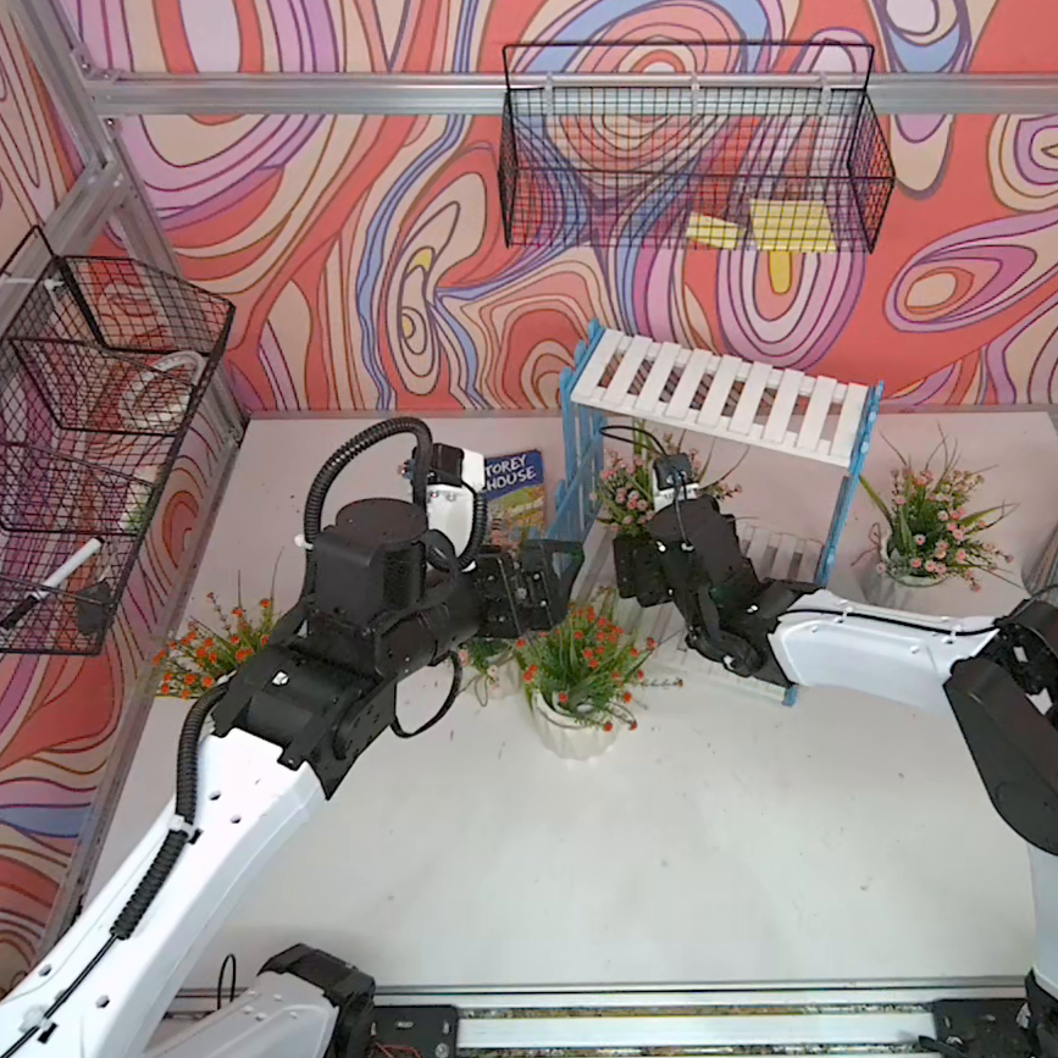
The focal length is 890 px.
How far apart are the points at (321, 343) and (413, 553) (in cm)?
72.2
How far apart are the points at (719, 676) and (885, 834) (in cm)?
22.2
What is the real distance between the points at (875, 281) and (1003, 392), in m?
0.288
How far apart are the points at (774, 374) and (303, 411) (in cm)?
70.4
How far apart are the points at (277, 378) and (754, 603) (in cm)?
79.2
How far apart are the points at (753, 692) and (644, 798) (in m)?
0.162
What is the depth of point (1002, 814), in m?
0.557
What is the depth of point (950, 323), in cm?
117.1
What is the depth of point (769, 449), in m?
0.834
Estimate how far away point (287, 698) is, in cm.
51.0
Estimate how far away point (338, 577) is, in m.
0.532
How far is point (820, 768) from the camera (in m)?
0.906
